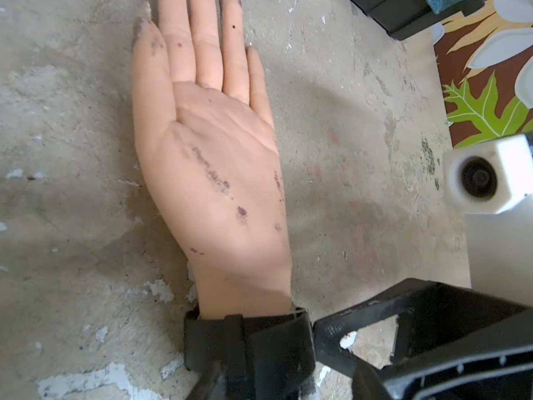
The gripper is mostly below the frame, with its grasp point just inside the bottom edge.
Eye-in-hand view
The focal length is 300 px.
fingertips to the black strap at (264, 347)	1.0 inches
